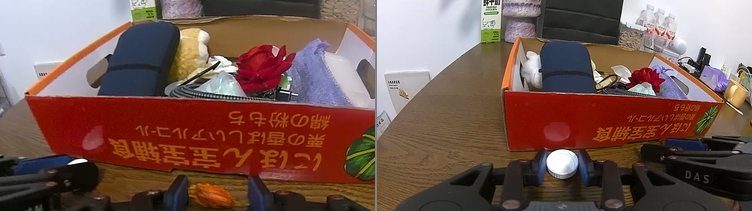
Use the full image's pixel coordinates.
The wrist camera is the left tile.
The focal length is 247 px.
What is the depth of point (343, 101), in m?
0.174
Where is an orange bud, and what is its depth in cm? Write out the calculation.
Pixel: (213, 196)
Opposite edges: (212, 208), (215, 184)
Span in the image = sqrt((215 - 212)^2 + (208 - 184)^2) = 24 px
Physical span ≈ 1.6 cm
Distance from the camera = focal length * physical span / span in the image = 247 * 1.6 / 24 = 16.5 cm
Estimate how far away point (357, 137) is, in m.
0.137
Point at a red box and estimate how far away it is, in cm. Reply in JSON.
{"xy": [218, 145], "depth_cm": 15.8}
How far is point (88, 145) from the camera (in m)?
0.184
